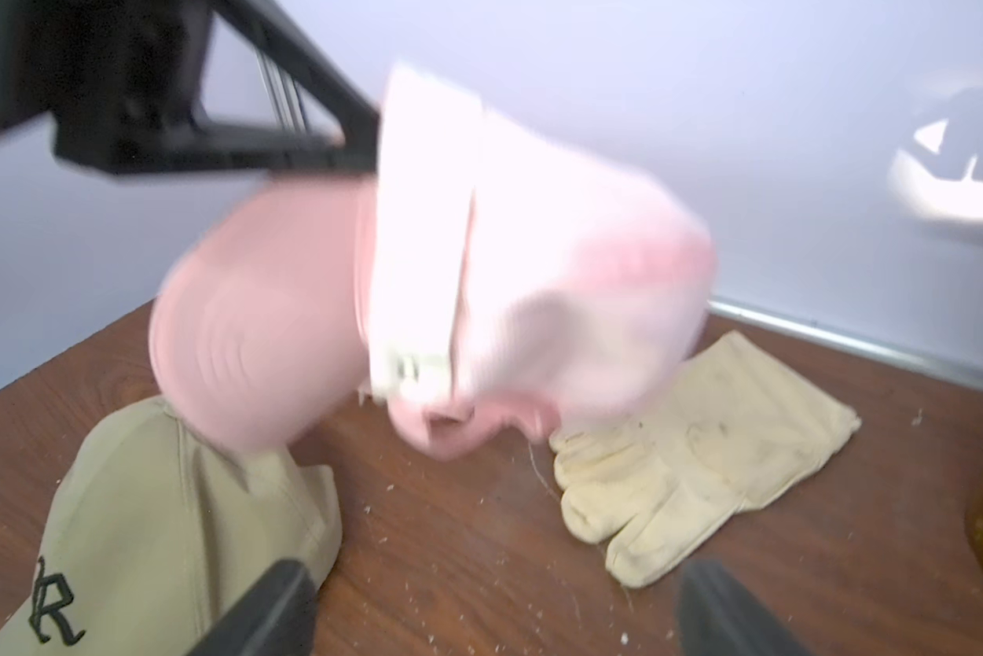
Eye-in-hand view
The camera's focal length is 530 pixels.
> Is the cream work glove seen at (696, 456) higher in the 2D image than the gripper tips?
Yes.
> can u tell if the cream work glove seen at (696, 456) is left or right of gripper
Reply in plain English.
For alignment with the cream work glove seen at (696, 456), the direction of travel is right.
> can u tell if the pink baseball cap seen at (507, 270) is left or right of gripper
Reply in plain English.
For alignment with the pink baseball cap seen at (507, 270), the direction of travel is right.
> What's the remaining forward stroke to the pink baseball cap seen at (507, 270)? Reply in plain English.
The approach depth from the fingertips to the pink baseball cap seen at (507, 270) is about 8.6 cm.
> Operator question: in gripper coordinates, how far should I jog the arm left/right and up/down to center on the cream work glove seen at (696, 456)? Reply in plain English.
The in-plane displacement from the gripper axis to the cream work glove seen at (696, 456) amounts to 17.5 cm to the right and 21.2 cm down.
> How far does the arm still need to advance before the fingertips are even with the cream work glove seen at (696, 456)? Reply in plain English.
The approach-axis offset between the TCP and the cream work glove seen at (696, 456) is 25.6 cm.
